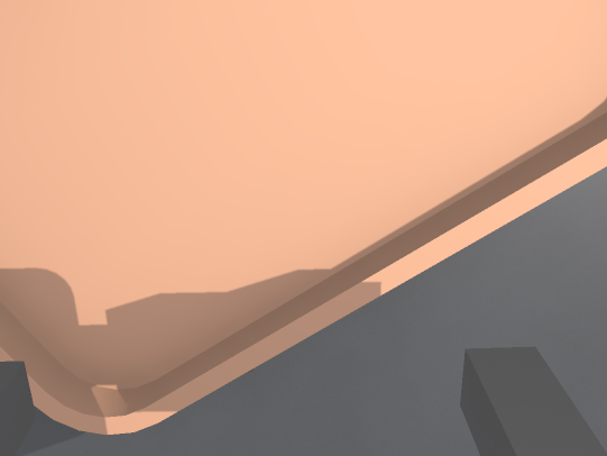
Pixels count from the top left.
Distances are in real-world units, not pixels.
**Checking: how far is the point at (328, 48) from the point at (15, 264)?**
approx. 11.0 cm

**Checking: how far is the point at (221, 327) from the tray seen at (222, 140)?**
approx. 5.9 cm

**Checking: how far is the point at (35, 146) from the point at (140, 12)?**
approx. 4.7 cm

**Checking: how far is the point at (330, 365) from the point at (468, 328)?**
approx. 4.5 cm

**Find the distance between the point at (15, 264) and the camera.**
approx. 18.4 cm

